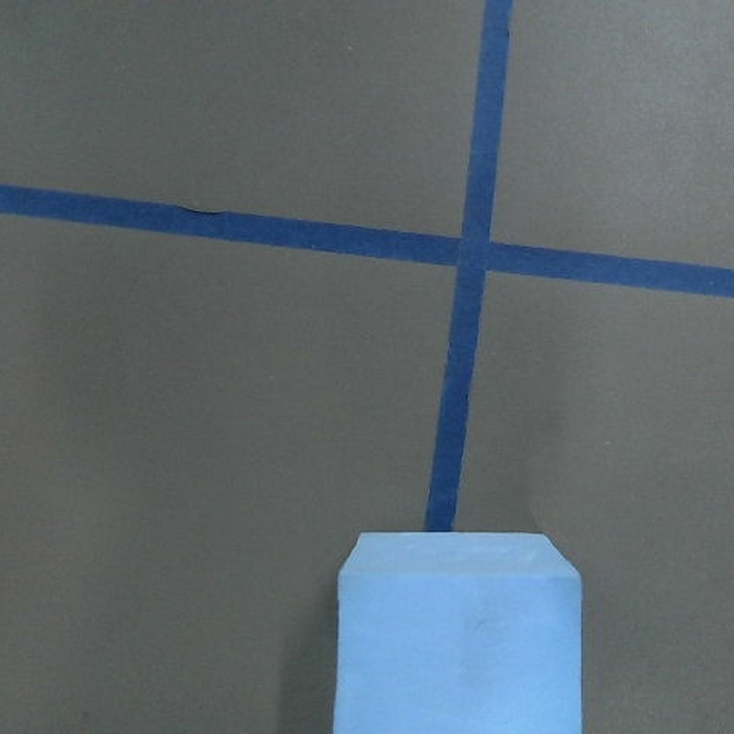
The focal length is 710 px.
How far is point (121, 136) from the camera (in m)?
0.245
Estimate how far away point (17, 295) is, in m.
0.242
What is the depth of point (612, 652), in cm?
23.1
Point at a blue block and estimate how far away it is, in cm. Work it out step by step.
Pixel: (459, 623)
Edges: (340, 633), (580, 633)
Size in pixels = 580 − 340 = 240 px
Real size ≈ 5.9 cm
Depth = focal length × real size ÷ size in pixels = 710 × 5.9 ÷ 240 = 17.5 cm
